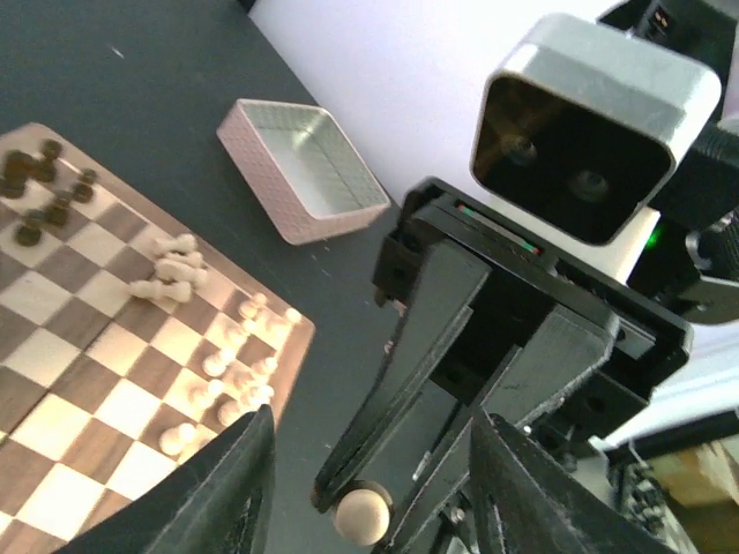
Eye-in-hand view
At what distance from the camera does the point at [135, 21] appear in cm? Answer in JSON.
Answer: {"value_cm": 54.4}
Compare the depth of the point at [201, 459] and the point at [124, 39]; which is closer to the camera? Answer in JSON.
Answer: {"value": "point at [201, 459]"}
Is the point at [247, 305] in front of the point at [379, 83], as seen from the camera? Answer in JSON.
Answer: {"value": true}
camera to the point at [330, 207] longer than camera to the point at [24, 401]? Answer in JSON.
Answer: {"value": true}
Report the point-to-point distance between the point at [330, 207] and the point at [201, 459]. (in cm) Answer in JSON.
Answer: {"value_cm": 55.6}
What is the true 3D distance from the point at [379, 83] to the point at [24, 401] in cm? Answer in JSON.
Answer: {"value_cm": 66.2}
